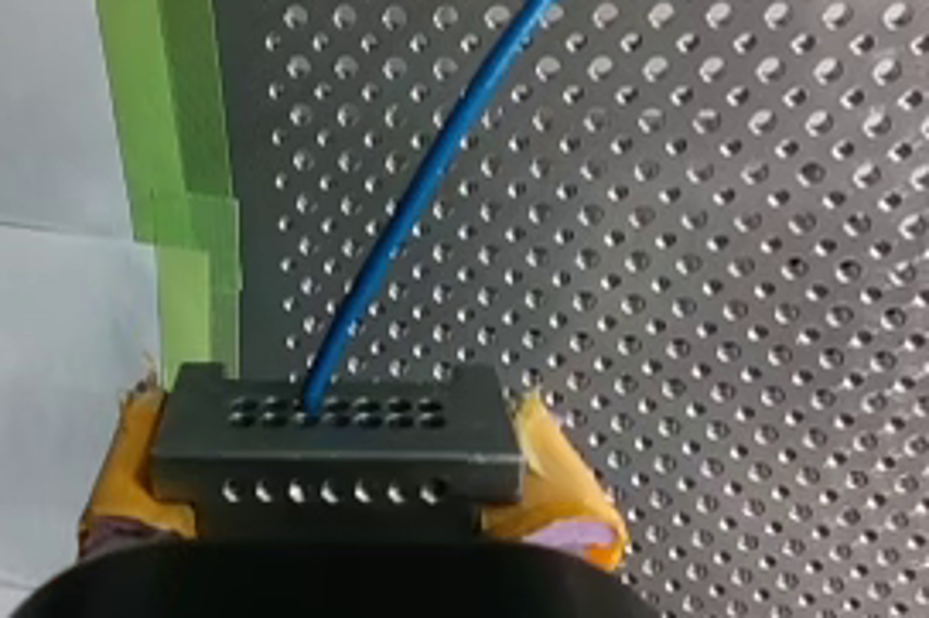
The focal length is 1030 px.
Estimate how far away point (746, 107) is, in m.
0.391
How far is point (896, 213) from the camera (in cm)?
39.7
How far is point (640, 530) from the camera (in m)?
0.489
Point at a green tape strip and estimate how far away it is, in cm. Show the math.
Pixel: (179, 230)
Opposite edges: (116, 113), (221, 102)
Size in the image = √((221 − 116)² + (113 − 102)²) = 106 px
Physical size ≈ 4.8 cm
Depth = focal length × physical size ÷ size in the image = 1030 × 4.8 ÷ 106 = 46.6 cm
